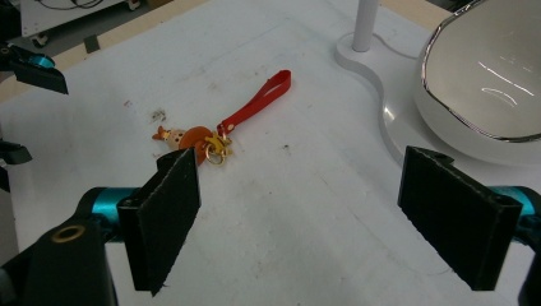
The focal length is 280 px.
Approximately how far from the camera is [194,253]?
0.758 feet

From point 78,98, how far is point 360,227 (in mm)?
367

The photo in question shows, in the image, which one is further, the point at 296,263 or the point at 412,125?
the point at 412,125

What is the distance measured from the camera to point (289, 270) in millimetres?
215

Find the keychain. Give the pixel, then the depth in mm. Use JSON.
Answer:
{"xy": [192, 138], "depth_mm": 259}

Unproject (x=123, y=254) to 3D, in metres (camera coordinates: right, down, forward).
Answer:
(-0.127, 0.088, 0.238)

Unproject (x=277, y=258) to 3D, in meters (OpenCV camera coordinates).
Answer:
(0.006, 0.084, 0.221)

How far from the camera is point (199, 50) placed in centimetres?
37.7

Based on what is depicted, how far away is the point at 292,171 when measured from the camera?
0.261 meters

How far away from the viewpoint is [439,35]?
0.705ft

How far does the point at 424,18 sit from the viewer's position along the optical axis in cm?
37.4

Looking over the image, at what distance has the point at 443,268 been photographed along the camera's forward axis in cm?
20.6

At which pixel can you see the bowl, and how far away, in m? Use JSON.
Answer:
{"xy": [491, 82], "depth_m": 0.253}

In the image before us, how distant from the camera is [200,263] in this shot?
0.226 metres

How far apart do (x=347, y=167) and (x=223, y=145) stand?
119mm

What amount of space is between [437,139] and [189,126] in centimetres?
24.7

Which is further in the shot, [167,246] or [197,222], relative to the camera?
[197,222]

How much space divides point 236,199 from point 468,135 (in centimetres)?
18.9
